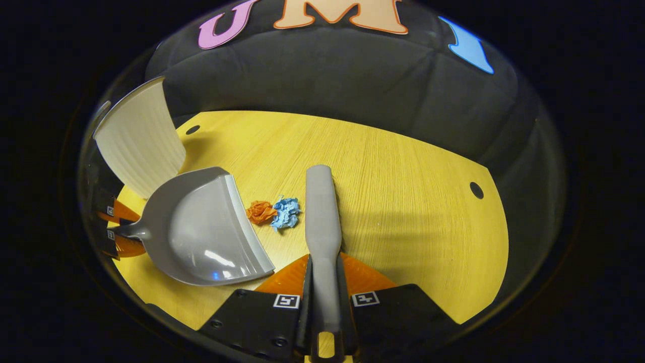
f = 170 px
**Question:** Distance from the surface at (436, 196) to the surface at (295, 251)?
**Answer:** 256 mm

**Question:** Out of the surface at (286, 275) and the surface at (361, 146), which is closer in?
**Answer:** the surface at (286, 275)

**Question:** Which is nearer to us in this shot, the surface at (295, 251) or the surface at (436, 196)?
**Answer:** the surface at (295, 251)

